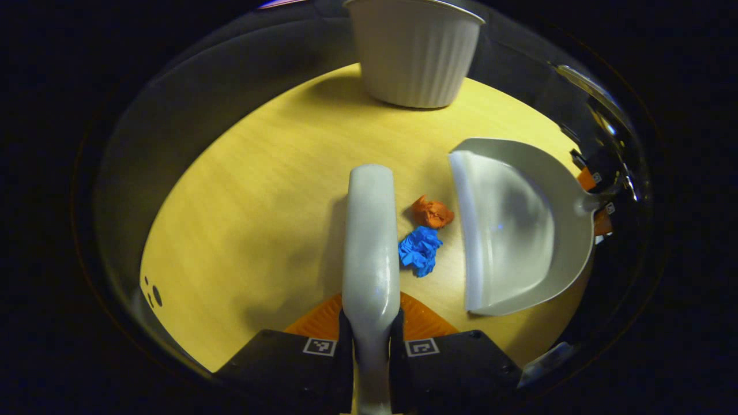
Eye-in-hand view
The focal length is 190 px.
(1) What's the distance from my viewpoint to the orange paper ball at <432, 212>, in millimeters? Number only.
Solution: 155
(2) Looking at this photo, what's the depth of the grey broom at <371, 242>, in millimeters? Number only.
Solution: 123
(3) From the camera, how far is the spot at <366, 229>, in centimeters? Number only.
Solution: 13
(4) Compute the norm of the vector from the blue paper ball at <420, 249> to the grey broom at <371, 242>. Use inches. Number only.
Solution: 2
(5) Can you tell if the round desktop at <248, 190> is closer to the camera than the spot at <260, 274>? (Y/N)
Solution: N
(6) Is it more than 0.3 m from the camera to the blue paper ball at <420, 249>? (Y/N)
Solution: N
